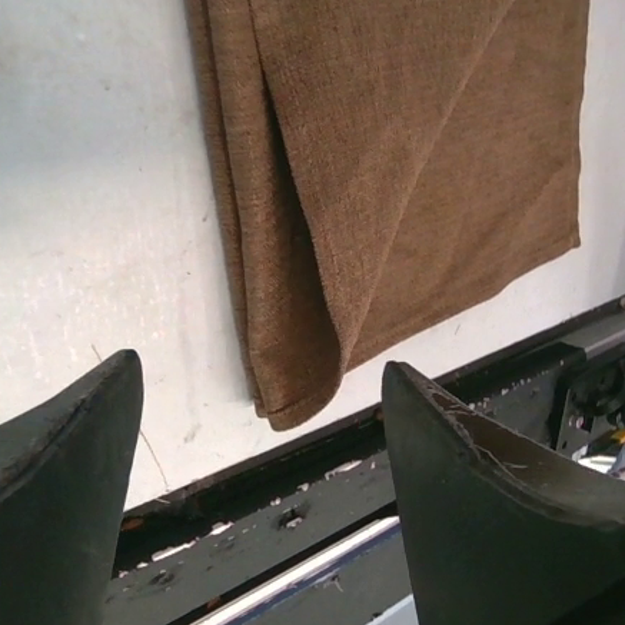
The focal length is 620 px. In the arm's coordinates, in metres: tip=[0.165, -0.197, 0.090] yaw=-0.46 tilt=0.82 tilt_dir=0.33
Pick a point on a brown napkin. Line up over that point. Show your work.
Brown napkin: pixel (392, 67)
Where the gripper would land: (118, 292)
Error right in the image ≈ 0.108 m
Error up in the image ≈ 0.074 m
Image right, in the arm's axes = (cos(yaw), sin(yaw)) = (cos(-0.46), sin(-0.46)) = (0.896, -0.444)
Image up, in the arm's axes = (-sin(yaw), cos(yaw)) = (0.444, 0.896)
Move = error right · image right + error up · image up = 0.108 · (0.896, -0.444) + 0.074 · (0.444, 0.896) = (0.130, 0.018) m
New position = tip + move = (0.165, -0.197) + (0.130, 0.018) = (0.295, -0.179) m
Length of the move = √(0.130² + 0.018²) = 0.131 m
Already lined up (within 0.02 m)? 0.131 ≥ 0.02, so no
